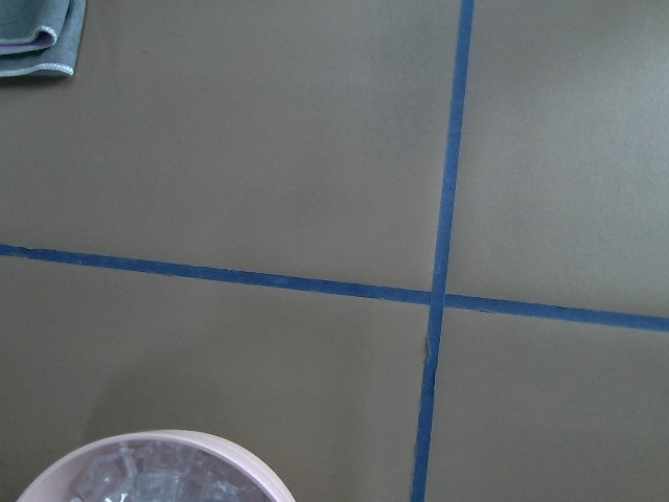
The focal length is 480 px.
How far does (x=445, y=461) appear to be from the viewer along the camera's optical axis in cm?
35.2

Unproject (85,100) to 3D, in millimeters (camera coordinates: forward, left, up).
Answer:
(411, 213, 126)

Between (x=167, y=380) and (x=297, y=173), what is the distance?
19.3 cm

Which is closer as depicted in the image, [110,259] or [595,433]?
[595,433]

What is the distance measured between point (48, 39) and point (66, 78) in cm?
3.2

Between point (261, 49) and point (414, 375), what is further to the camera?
point (261, 49)

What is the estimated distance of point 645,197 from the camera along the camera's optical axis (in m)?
0.355

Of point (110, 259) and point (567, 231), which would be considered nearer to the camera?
point (567, 231)

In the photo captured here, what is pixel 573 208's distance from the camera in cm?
36.0

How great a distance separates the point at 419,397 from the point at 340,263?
117mm

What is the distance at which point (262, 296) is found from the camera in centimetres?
37.8

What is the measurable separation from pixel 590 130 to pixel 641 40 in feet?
0.265

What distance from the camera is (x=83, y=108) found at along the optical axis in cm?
41.1

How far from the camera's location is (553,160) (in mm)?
365

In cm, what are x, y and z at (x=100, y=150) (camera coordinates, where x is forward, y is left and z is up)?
(40.5, 19.7, 8.3)

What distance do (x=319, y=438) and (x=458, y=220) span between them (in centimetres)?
19.6

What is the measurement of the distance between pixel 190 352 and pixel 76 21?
29.8cm

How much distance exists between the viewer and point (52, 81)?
41.6cm

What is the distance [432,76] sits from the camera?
38.1 cm

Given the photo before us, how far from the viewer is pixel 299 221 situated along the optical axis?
381mm

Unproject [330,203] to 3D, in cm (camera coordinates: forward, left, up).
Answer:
(38.0, 0.4, 3.6)
